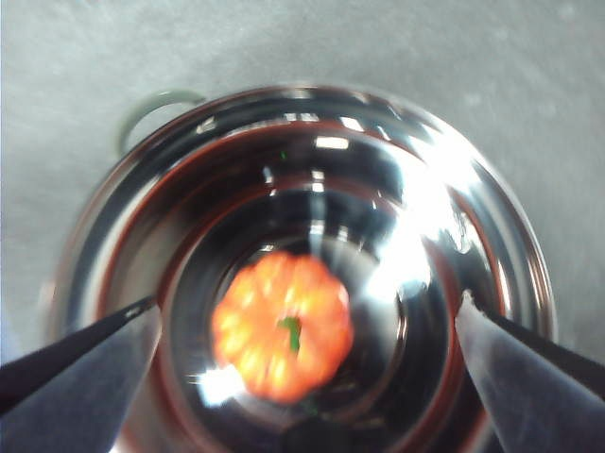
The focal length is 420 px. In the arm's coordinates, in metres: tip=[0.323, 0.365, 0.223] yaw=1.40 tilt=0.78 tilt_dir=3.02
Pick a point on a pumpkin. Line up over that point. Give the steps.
Pumpkin: at (282, 325)
Where the gripper would land: (315, 347)
Offset right in the picture ≈ -0.017 m
Offset up in the picture ≈ 0.011 m
Picture right, in the arm's axes = (cos(yaw), sin(yaw)) = (cos(1.40), sin(1.40)) = (0.170, 0.985)
Picture up, in the arm's axes = (-sin(yaw), cos(yaw)) = (-0.985, 0.170)
Move = offset right × picture right + offset up × picture up = -0.017 × (0.170, 0.985) + 0.011 × (-0.985, 0.170) = (-0.014, -0.015) m
Target = tip + move = (0.323, 0.365) + (-0.014, -0.015) = (0.309, 0.350) m
Distance to move = √((-0.014)² + (-0.015)²) = 0.021 m
Lined up before moving (within 0.02 m)? 0.021 ≥ 0.02, so no
